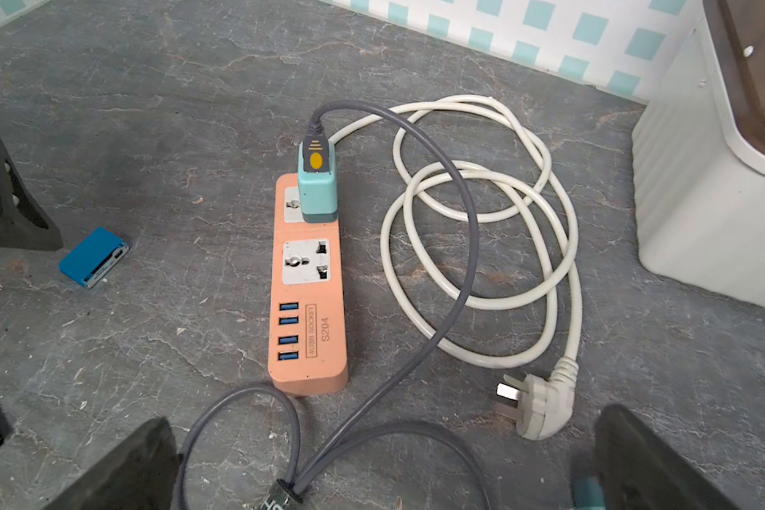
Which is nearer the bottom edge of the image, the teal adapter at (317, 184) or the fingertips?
The fingertips.
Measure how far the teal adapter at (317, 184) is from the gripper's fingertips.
Roughly 20.5 centimeters.
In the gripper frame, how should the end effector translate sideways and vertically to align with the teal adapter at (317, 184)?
Left 4.3 centimeters, down 2.1 centimeters.
